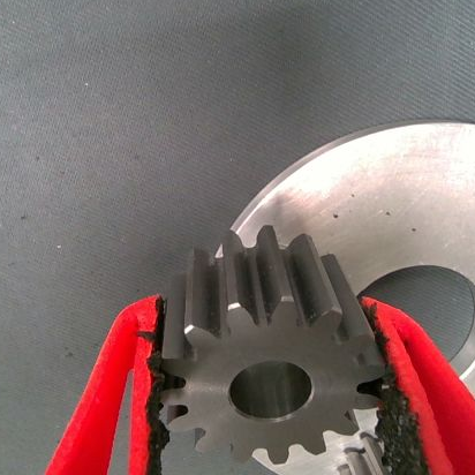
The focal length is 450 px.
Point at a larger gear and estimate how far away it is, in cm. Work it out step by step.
Pixel: (271, 353)
Opposite edges: (164, 344), (375, 344)
Span in the image = 375 - 164 = 211 px
Physical span ~ 3.7 cm
Distance = focal length * physical span / span in the image = 450 * 3.7 / 211 = 7.9 cm
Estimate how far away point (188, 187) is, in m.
0.134
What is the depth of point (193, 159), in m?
0.132
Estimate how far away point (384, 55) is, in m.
0.128
